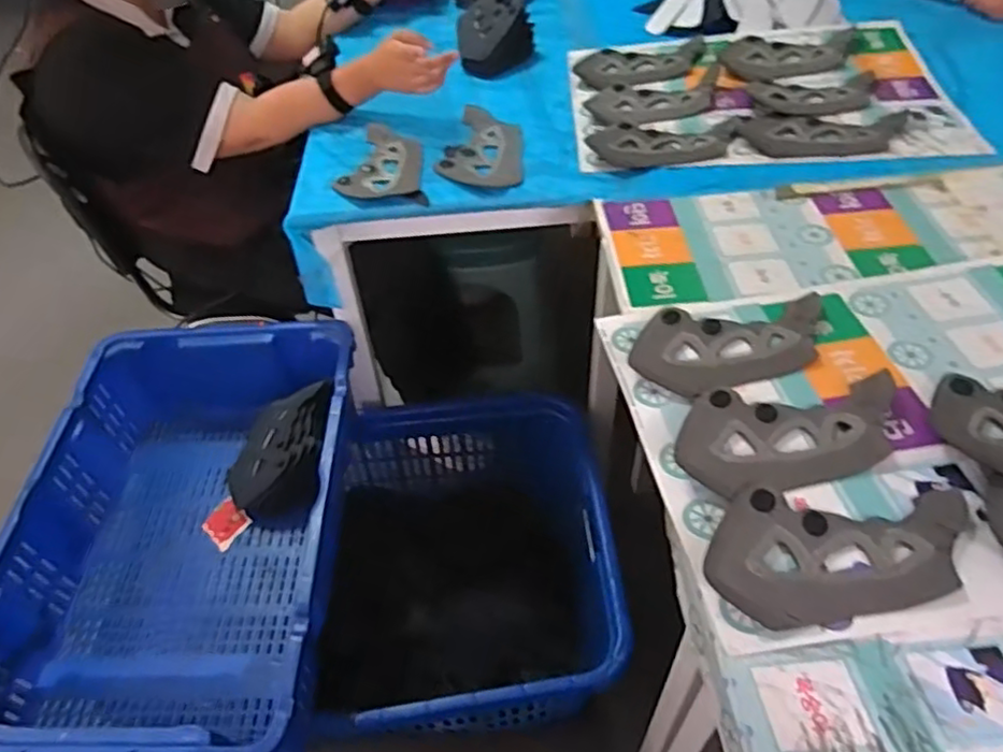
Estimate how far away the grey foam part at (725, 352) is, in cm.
71.4
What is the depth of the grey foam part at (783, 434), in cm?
62.9
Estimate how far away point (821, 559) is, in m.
0.55
